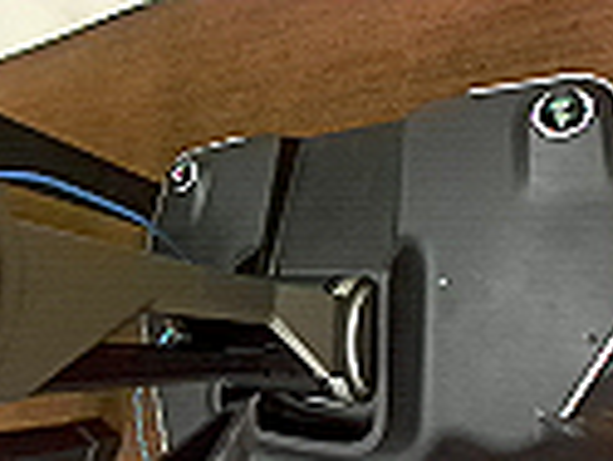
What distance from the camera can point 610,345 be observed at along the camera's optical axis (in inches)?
14.32

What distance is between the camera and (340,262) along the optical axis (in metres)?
0.548

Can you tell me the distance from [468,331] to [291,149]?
37.3cm

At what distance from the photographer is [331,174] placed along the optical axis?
631 millimetres

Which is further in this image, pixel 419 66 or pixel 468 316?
pixel 419 66

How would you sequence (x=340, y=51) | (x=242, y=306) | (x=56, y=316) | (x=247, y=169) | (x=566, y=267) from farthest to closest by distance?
1. (x=340, y=51)
2. (x=247, y=169)
3. (x=566, y=267)
4. (x=242, y=306)
5. (x=56, y=316)

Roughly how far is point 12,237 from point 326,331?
0.273 metres

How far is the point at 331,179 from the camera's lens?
0.626 m

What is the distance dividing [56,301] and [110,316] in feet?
0.096

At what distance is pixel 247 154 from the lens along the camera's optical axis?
67.3 cm

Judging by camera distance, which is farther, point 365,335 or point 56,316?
point 365,335

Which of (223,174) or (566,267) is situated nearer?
(566,267)

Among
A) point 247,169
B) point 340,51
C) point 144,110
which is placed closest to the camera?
point 247,169

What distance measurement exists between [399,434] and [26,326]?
348 mm

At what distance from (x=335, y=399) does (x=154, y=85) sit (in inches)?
38.70

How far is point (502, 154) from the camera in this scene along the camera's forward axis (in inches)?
18.38

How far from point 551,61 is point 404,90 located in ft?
0.708

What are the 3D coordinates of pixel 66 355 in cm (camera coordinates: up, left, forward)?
(-5.7, 10.9, 20.7)

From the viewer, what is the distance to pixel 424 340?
439 mm

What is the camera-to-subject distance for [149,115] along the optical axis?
44.38 inches

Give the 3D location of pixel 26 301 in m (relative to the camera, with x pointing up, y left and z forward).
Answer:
(-0.030, 0.117, 0.191)

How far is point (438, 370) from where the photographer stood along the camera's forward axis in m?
0.425

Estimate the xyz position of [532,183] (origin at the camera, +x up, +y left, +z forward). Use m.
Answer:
(0.048, -0.231, 0.443)
